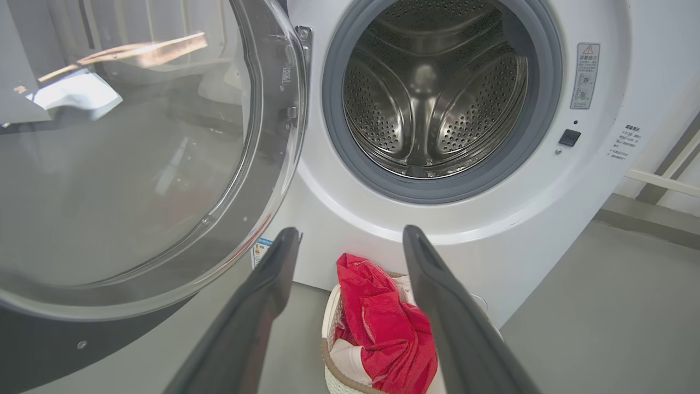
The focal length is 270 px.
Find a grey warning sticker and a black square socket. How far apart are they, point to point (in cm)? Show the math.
Grey warning sticker: at (584, 76), depth ~ 34.0 cm
Black square socket: at (570, 137), depth ~ 38.1 cm
Difference in the image plane ~ 7.1 cm
Depth difference = 38.1 - 34.0 = 4.1 cm
Total distance = sqrt(difference in the image plane**2 + depth difference**2) = sqrt(7.1**2 + 4.1**2) = 8.2 cm
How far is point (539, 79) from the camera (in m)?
0.352
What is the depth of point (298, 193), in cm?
51.8
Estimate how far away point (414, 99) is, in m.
0.744
